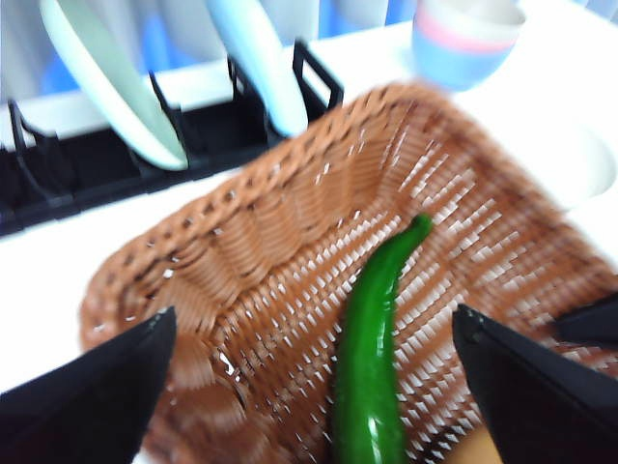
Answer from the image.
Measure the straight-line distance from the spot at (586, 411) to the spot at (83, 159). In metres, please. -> 0.53 m.
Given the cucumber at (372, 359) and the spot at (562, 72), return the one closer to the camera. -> The cucumber at (372, 359).
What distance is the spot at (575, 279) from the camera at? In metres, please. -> 0.26 m.
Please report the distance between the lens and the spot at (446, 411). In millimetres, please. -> 267 mm.
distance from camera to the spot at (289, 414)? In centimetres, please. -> 26 cm.
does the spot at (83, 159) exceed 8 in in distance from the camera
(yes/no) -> Yes.
